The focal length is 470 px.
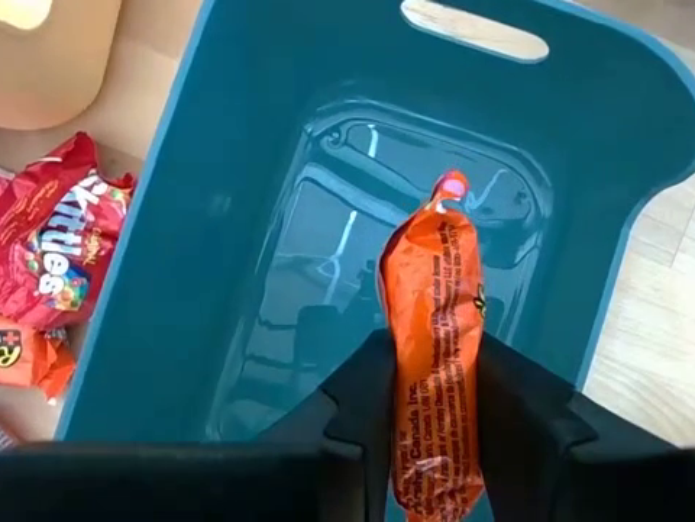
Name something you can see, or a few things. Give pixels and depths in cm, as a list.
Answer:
- teal bin (645, 173): 14.1 cm

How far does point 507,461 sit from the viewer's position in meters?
0.076

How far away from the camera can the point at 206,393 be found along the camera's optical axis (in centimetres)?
19.7

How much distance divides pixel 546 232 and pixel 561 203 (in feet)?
0.044

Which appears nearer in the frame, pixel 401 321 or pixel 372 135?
pixel 401 321

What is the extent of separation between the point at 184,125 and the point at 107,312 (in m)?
0.055

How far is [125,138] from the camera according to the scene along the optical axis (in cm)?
21.5

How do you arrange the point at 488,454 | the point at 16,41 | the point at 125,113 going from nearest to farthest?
1. the point at 488,454
2. the point at 16,41
3. the point at 125,113

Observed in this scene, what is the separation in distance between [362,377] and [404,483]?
0.083 feet

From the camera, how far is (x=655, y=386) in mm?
192

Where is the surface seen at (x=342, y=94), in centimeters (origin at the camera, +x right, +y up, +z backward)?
(-0.2, 6.8, -19.5)

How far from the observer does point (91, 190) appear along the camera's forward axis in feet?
0.647

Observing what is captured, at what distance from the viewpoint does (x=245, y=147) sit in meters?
0.168

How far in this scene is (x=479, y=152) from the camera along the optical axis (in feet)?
0.641

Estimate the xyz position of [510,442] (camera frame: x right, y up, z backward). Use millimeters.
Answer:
(27, -30, -75)

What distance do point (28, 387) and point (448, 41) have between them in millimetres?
222

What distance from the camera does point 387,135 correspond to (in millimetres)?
200
